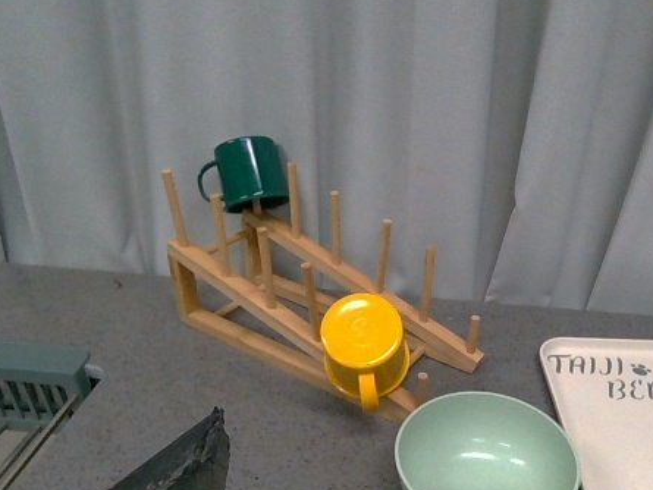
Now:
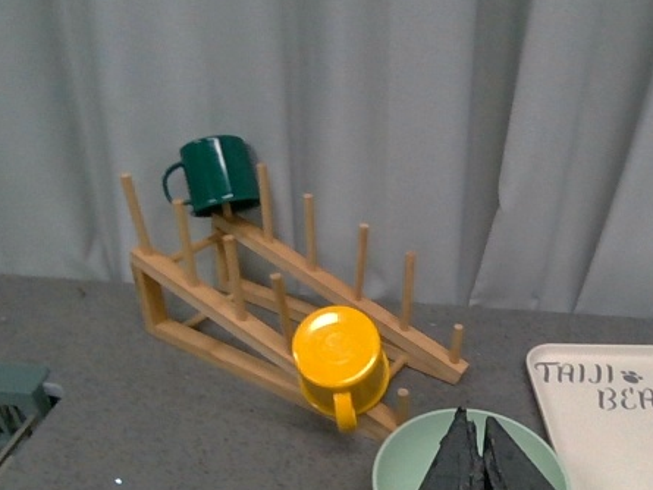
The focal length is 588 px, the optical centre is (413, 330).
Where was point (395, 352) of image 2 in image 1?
[414, 342]
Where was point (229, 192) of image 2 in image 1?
[260, 189]
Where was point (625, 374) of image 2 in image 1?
[635, 367]
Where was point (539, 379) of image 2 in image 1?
[551, 370]
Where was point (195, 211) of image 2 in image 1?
[228, 208]
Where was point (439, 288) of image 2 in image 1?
[456, 284]
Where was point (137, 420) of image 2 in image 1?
[172, 400]
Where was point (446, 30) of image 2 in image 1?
[467, 38]
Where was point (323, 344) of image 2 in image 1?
[350, 327]
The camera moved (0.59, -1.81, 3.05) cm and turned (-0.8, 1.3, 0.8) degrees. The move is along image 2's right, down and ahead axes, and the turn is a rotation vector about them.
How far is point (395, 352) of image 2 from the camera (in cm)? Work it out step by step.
Match in image 1: (414, 342)
Lens distortion: small
With the camera's turn undone = (414, 342) rotated by (0.8, -1.3, -0.8) degrees = (401, 334)
Disparity in y = 334 - 352 = -18 px
Pixels from centre = 334 - 330 = 4 px
Depth = (focal length · move down - pixels from centre · move ahead) / disparity = (588 · (-1.81) - 4 · 3.05) / (-18) = (-1064.28 - 12.2) / (-18) = -1076.48 / (-18) = 59.8 cm
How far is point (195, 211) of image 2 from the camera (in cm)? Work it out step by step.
Match in image 1: (228, 208)
Lens distortion: small
With the camera's turn undone = (228, 208) rotated by (0.8, -1.3, -0.8) degrees = (211, 201)
Disparity in x = 211 - 195 = 16 px
Pixels from centre = 211 - 413 = -202 px
Depth = (focal length · move right - pixels from centre · move ahead) / disparity = (588 · 0.59 - (-202) · 3.05) / 16 = (346.92 - (-616.1)) / 16 = 963.02 / 16 = 60.2 cm
